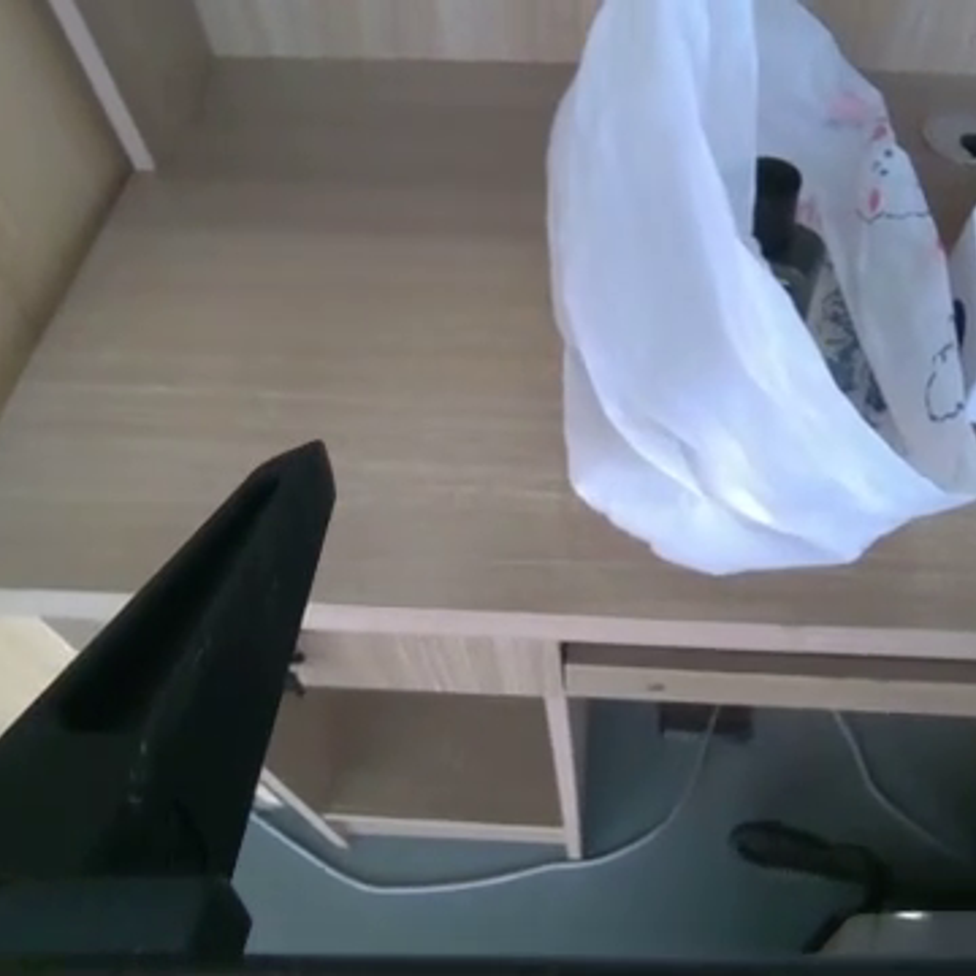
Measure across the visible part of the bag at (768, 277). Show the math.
Real size ≈ 20.7 cm
Edges: (553, 296), (945, 263)
Size in pixels = sqrt((945 - 553)^2 + (296 - 263)^2) = 393 px
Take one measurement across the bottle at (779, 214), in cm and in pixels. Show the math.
Real size ≈ 7.6 cm
Edges: (761, 158), (810, 304)
Size in pixels = sqrt((810 - 761)^2 + (304 - 158)^2) = 154 px
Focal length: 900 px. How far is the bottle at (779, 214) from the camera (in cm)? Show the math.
Depth = focal length * real size / size in pixels = 900 * 7.6 / 154 = 44.4 cm
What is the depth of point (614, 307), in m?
0.410
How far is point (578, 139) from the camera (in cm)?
43.6
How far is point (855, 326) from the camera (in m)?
0.496
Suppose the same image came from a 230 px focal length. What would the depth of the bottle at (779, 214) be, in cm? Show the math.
Depth = focal length * real size / size in pixels = 230 * 7.6 / 154 = 11.4 cm
